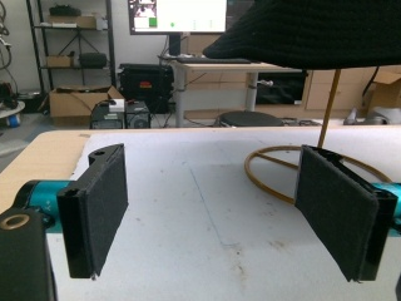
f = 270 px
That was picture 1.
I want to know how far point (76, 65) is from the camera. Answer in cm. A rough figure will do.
272 cm
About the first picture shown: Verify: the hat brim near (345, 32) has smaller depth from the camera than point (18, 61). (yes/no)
yes
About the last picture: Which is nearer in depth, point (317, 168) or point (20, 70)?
point (317, 168)
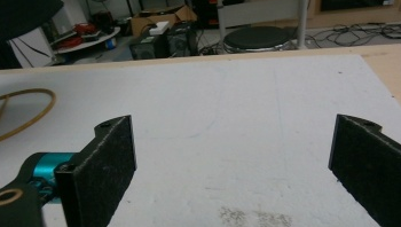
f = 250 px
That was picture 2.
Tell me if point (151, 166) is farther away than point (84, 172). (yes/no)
yes
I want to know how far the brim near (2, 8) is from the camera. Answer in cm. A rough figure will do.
25 cm
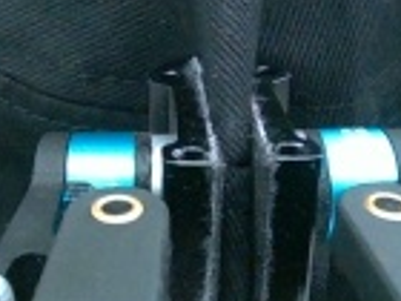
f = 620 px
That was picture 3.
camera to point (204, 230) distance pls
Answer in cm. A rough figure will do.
9 cm
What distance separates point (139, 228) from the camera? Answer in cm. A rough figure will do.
7 cm
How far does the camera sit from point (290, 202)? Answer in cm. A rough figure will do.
9 cm
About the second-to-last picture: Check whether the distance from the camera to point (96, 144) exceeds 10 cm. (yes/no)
no
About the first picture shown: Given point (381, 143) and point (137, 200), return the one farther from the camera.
point (381, 143)
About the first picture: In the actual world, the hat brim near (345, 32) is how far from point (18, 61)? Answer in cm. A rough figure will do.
329 cm
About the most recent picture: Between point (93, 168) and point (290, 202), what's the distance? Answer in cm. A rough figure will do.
3 cm
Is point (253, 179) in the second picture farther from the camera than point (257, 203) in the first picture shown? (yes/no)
no
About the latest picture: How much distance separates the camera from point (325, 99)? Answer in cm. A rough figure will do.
12 cm
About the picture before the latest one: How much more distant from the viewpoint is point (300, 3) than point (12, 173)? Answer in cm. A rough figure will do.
147 cm
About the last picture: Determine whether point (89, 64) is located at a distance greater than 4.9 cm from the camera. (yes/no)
yes
